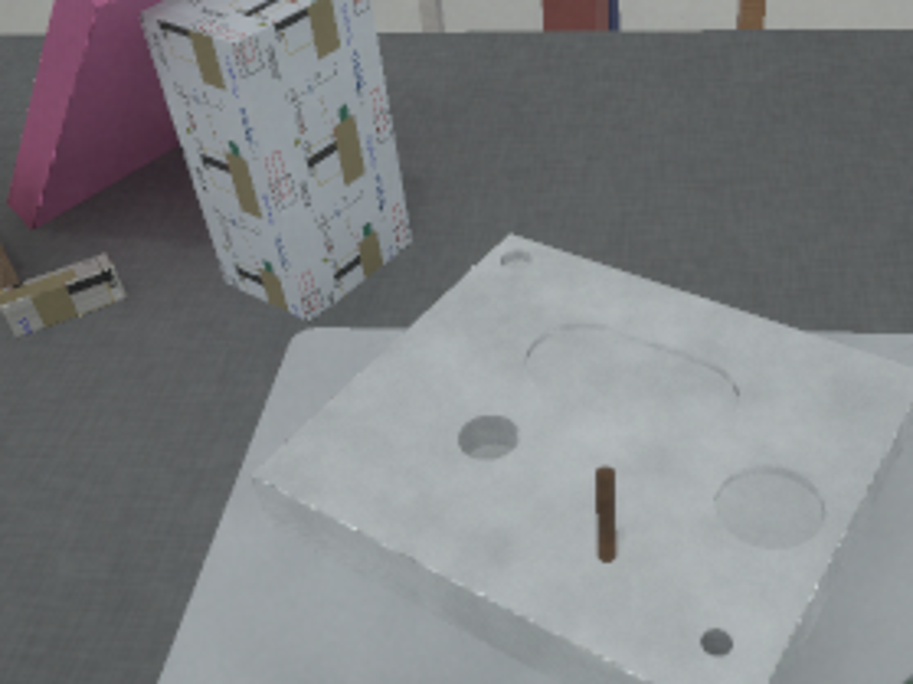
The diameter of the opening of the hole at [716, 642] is 10 millimetres.
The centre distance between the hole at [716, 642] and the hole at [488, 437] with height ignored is 116 millimetres.
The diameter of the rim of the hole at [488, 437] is 23 millimetres.
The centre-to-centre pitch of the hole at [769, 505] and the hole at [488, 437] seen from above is 105 millimetres.
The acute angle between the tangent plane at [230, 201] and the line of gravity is 0 deg.
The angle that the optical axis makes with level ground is 41 deg.
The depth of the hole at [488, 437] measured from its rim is 16 millimetres.
